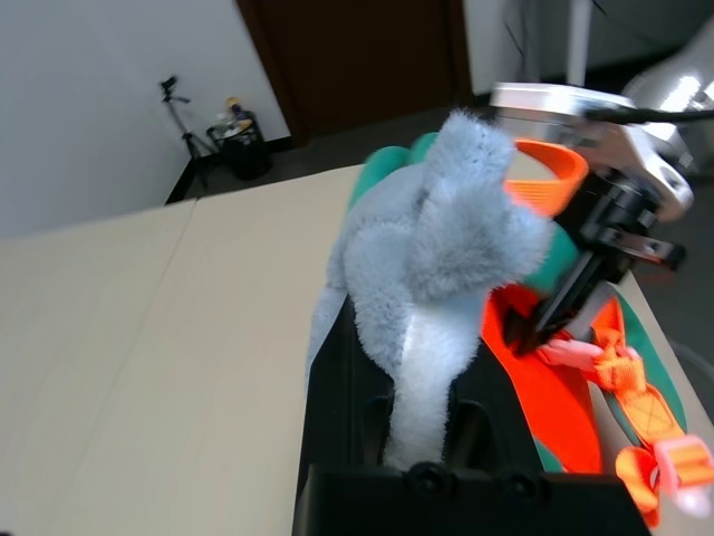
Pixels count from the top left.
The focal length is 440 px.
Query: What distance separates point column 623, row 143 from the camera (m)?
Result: 0.229
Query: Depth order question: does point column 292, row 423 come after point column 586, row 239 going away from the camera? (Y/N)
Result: Y
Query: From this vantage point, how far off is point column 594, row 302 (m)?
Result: 0.270
